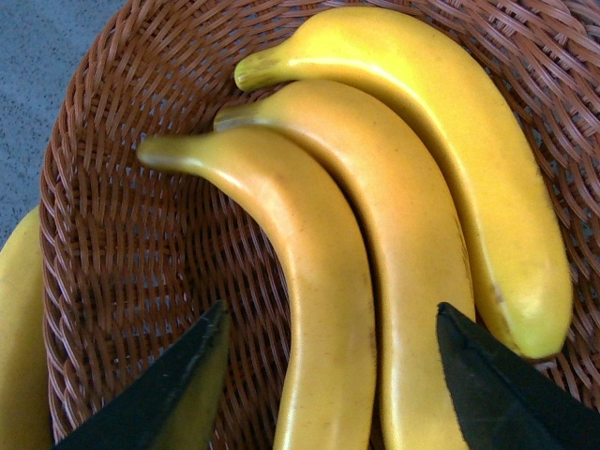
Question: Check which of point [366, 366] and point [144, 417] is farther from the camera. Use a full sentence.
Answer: Between point [366, 366] and point [144, 417], the object deeper in the scene is point [366, 366].

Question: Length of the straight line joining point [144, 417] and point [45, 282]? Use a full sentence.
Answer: As the crow flies, point [144, 417] to point [45, 282] is 115 millimetres.

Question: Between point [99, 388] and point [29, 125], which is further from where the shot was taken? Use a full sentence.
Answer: Between point [29, 125] and point [99, 388], the one lying at greater depth is point [29, 125].

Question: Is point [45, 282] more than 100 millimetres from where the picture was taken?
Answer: Yes.

